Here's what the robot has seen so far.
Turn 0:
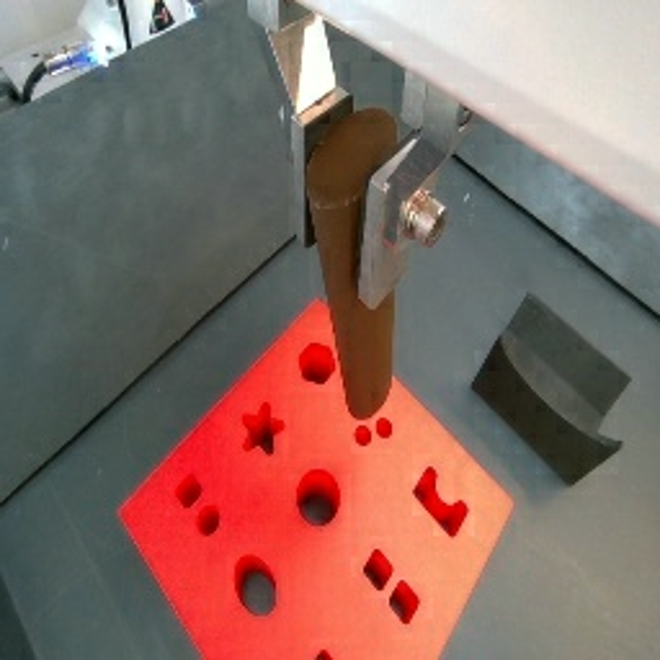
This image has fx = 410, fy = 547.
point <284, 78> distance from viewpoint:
12 cm
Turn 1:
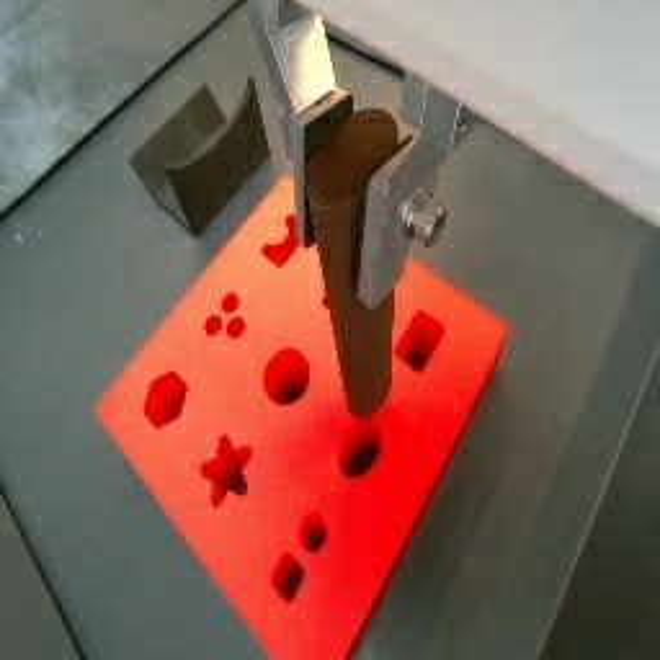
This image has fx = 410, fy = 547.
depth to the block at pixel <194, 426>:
30 cm
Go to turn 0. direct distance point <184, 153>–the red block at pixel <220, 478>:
25 cm
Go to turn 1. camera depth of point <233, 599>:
25 cm
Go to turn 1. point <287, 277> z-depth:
34 cm
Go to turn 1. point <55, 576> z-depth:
32 cm
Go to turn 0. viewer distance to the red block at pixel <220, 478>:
33 cm
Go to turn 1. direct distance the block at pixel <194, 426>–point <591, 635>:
27 cm
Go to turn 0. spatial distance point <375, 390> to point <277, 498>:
15 cm
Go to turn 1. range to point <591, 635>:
23 cm
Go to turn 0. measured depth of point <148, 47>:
40 cm
